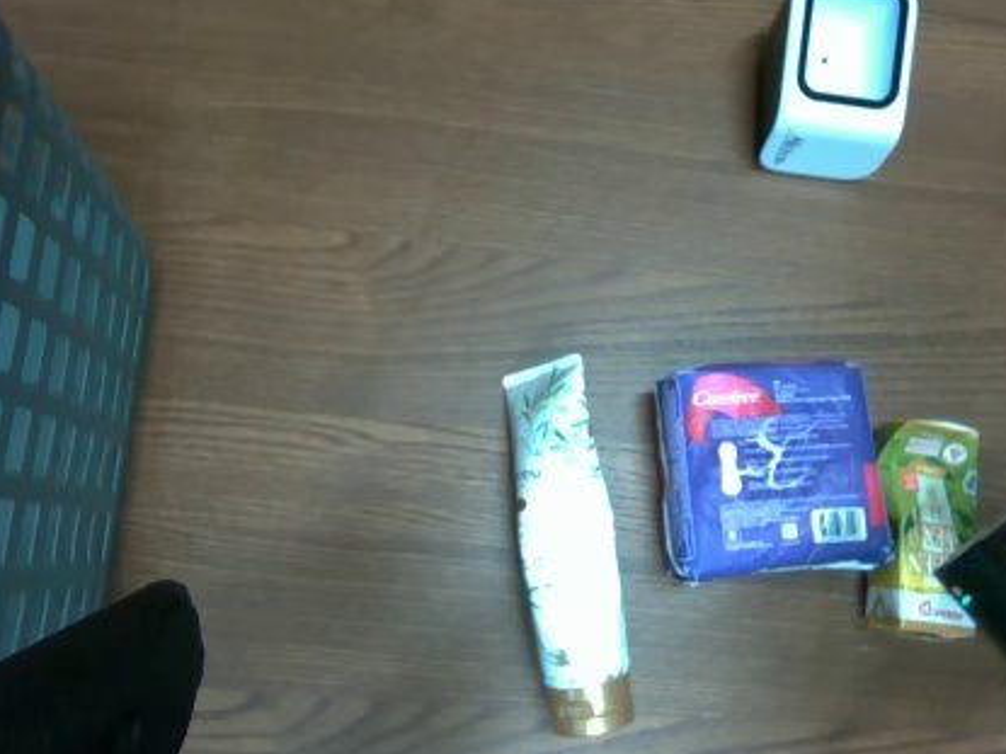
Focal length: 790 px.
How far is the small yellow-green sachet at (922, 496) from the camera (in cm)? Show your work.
True size ≈ 13.1 cm
Edge pixels: (919, 633), (924, 420)
Size in pixels = sqrt((924 - 919)^2 + (633 - 420)^2) = 213 px
Depth = focal length * true size / size in pixels = 790 * 13.1 / 213 = 48.6 cm
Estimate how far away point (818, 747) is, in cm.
48.4
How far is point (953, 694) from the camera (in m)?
0.505
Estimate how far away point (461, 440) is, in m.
0.496
